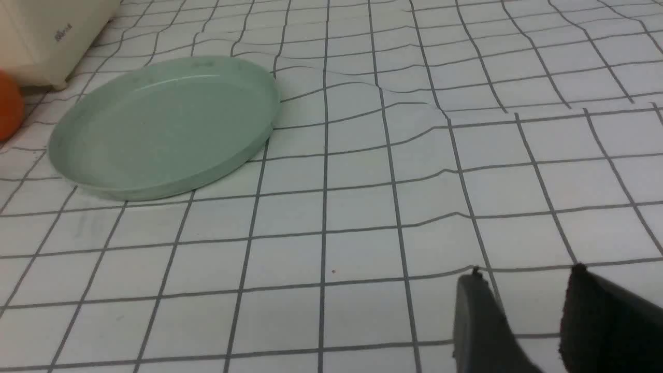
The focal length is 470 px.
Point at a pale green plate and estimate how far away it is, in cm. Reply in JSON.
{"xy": [169, 127], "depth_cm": 40.0}
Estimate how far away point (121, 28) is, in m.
0.57
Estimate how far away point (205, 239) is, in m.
0.30
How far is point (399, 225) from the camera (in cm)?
29.3
